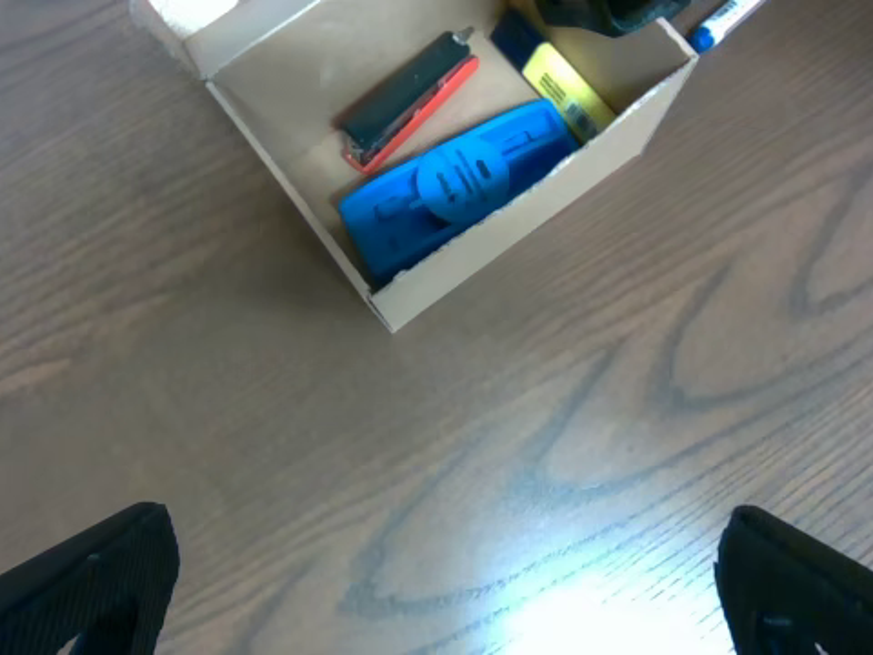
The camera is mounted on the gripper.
Should the jaws be shifted right to match up with the cardboard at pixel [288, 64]? True or false? False
Please say distance from gripper finger tip until the yellow highlighter. Give it in m. 0.340
gripper pushed 0.1 meters where it points... still short of the cardboard? True or false? True
How much should the hand move up or down, in its own frame, to line up with the cardboard? Give it in m. Count up as positive. 0.061
